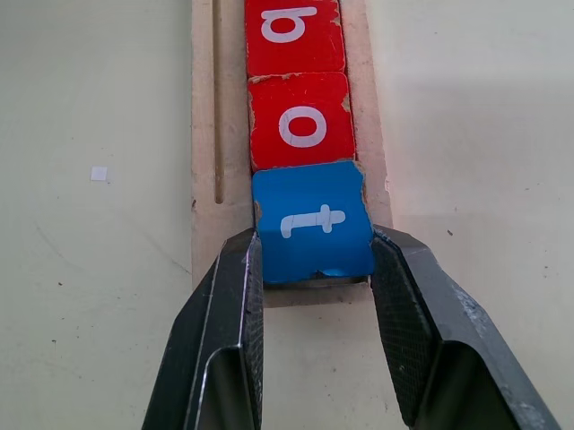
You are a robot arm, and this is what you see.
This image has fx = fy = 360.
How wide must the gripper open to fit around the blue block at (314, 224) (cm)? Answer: 2.9
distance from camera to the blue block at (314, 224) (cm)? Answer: 9.3
